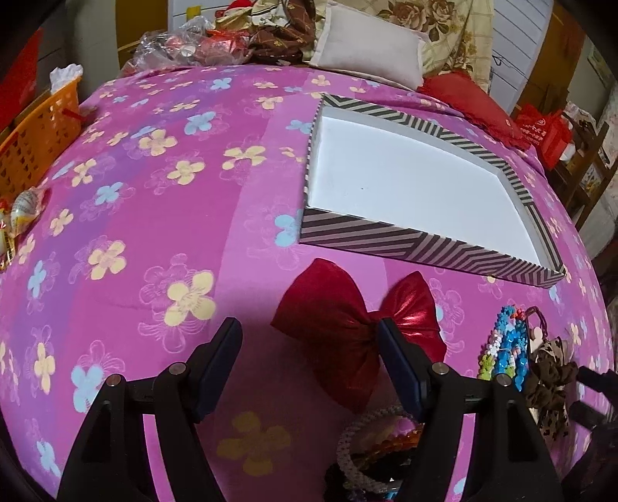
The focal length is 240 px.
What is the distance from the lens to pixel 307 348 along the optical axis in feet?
0.424

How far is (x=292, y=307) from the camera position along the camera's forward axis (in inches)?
4.65

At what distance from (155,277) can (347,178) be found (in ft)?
0.603

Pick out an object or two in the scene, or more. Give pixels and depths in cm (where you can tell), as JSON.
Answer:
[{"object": "braided bangle", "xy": [355, 444]}, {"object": "red bow", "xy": [336, 321], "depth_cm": 11.8}, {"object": "orange basket", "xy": [35, 143]}, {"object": "pale pillow", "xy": [367, 50]}, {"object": "red cushion", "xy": [471, 100], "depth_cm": 47.7}, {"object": "striped box", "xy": [367, 238], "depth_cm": 15.2}]

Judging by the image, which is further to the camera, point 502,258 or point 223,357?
point 502,258

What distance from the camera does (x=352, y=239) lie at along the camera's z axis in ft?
0.511

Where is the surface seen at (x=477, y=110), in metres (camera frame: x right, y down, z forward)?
(0.502, -0.445, 0.470)

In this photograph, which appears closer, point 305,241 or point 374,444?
point 374,444

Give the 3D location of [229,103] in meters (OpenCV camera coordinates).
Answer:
(-0.121, -0.235, 0.286)

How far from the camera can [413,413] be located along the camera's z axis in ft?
0.206

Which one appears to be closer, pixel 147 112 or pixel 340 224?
pixel 340 224

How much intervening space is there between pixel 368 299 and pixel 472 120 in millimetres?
673

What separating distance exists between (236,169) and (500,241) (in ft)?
0.971

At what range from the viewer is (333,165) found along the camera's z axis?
222 mm

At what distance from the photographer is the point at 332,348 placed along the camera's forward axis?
11.8cm

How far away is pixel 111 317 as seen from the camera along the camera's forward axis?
117 millimetres

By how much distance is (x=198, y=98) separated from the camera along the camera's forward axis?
0.299m

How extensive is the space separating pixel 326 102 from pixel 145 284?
0.293 metres
